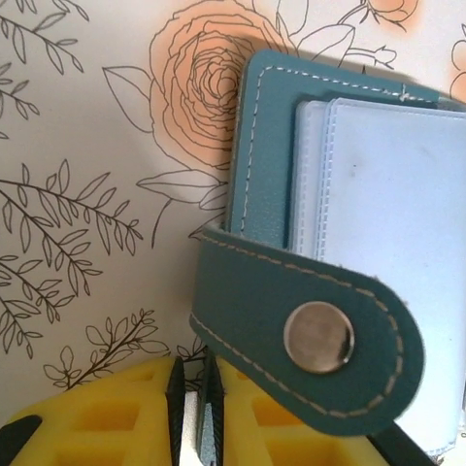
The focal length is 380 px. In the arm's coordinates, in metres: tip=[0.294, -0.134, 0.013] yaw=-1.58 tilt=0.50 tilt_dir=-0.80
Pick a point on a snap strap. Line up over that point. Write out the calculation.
Snap strap: pixel (318, 337)
Spot straight below the gripper: (193, 369)
Error right in the image: about 0.000 m
Error up in the image: about 0.026 m
Image right, in the arm's axes = (cos(yaw), sin(yaw)) = (cos(-1.58), sin(-1.58)) = (-0.009, -1.000)
Image up, in the arm's axes = (-sin(yaw), cos(yaw)) = (1.000, -0.009)
Move = error right * image right + error up * image up = 0.000 * (-0.009, -1.000) + 0.026 * (1.000, -0.009) = (0.026, 0.000) m
Goal = tip + move = (0.294, -0.134) + (0.026, 0.000) = (0.320, -0.134) m
Length of the move = sqrt(0.026^2 + 0.000^2) = 0.026 m
Lined up to begin with (within 0.02 m)? 0.026 >= 0.02, so no
